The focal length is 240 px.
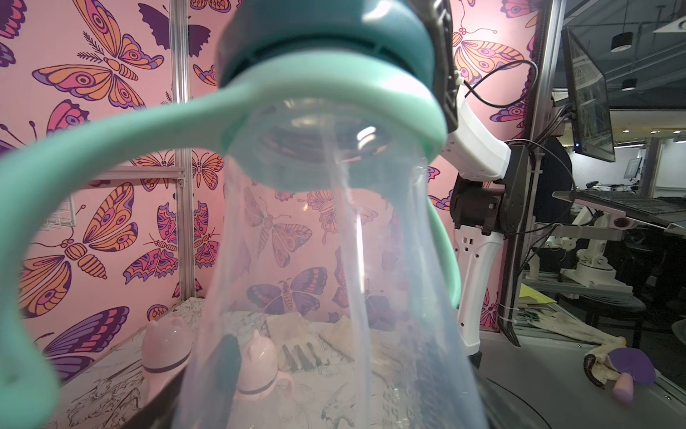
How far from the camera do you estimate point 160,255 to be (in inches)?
29.63

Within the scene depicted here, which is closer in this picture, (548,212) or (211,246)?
(548,212)

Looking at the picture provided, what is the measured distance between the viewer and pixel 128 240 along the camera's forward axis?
0.650 metres

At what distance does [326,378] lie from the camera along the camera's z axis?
5.9 cm

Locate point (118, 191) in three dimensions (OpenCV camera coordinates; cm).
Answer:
(-54.9, -4.5, 61.9)

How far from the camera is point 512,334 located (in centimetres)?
64.3

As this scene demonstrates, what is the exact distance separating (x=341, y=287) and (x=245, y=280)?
0.027 meters

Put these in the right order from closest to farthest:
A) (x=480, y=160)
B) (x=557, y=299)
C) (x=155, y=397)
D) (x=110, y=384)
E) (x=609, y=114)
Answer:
(x=155, y=397), (x=480, y=160), (x=110, y=384), (x=609, y=114), (x=557, y=299)

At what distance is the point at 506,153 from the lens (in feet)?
1.224

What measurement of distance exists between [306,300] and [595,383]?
813 millimetres

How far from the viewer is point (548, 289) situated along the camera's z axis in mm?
903

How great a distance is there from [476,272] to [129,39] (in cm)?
93.8

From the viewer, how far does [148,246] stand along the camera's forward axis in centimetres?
70.9

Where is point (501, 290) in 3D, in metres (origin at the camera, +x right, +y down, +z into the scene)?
(0.473, 0.208, 0.667)

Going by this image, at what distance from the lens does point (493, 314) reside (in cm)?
68.5

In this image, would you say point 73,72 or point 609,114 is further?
point 609,114

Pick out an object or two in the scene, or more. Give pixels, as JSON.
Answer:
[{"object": "mint two-handled ring", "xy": [111, 122]}]

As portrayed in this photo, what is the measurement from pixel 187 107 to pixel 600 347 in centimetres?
95.2
